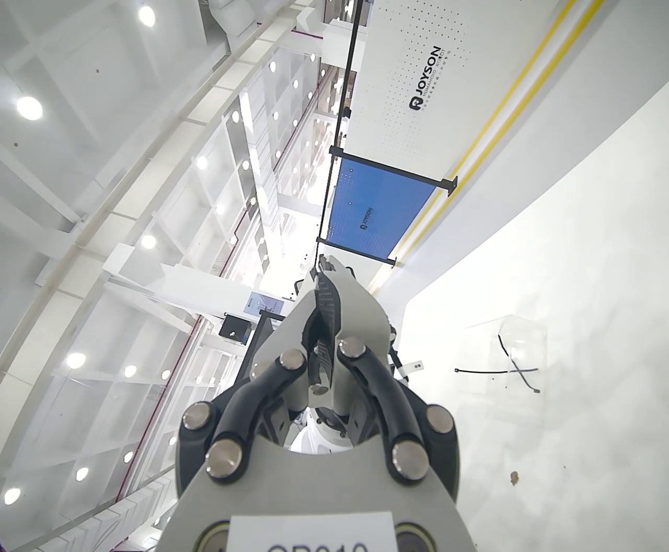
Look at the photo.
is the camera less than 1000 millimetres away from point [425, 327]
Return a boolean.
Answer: true
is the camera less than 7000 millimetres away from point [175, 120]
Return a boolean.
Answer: true
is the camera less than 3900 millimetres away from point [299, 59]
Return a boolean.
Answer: false
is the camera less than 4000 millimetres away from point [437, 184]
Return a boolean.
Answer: true
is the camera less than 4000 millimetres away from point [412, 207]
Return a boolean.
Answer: true
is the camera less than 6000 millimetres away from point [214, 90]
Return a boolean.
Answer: true
